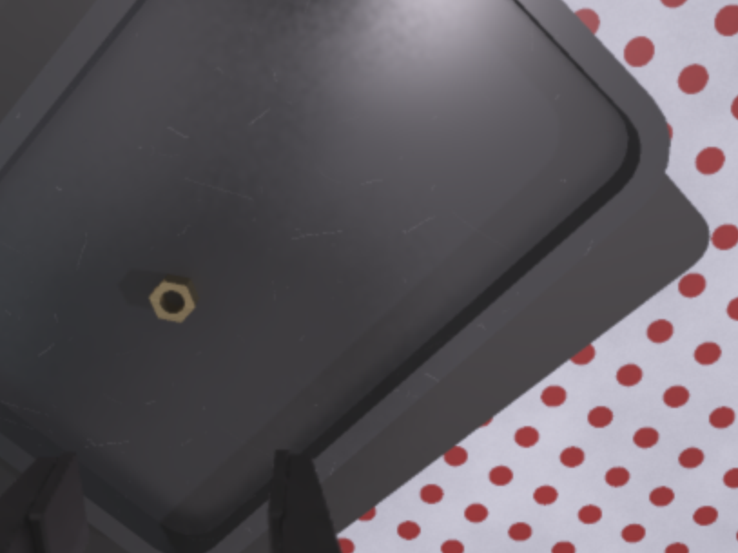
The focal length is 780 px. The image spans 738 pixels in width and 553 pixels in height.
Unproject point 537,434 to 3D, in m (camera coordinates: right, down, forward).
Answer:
(0.058, 0.054, 0.274)

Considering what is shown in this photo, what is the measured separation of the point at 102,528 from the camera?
0.27 m

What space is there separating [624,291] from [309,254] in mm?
101

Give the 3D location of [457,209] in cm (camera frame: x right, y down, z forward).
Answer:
(2.7, -2.1, 24.0)

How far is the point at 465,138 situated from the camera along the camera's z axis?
23.2cm

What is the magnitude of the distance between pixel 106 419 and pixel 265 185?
10.3 cm

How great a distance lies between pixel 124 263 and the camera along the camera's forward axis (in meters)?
0.25

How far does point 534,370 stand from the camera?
0.867 feet

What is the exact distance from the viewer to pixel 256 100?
22.8 centimetres

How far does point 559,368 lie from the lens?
0.867ft

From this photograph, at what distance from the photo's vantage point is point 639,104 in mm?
216

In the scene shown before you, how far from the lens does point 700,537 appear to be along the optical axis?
0.949 ft
